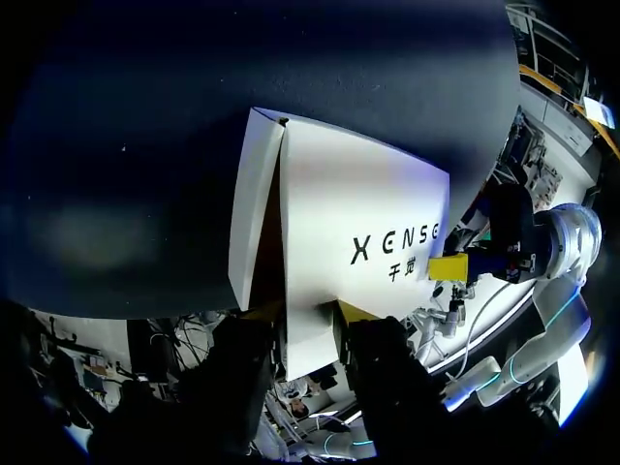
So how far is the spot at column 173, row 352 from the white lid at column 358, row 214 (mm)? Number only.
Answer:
1498
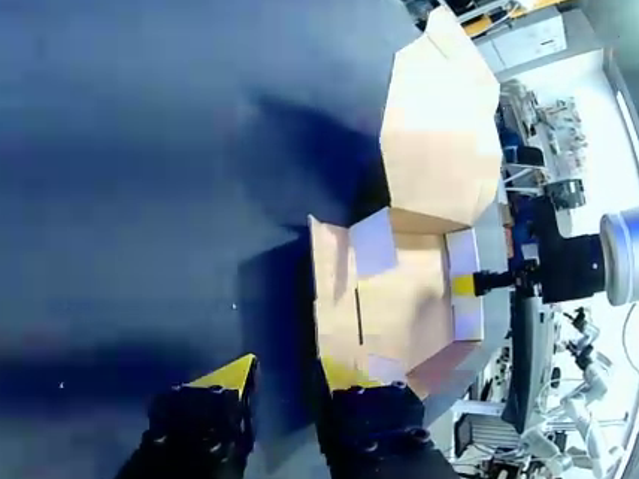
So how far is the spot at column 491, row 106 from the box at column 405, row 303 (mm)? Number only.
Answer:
233
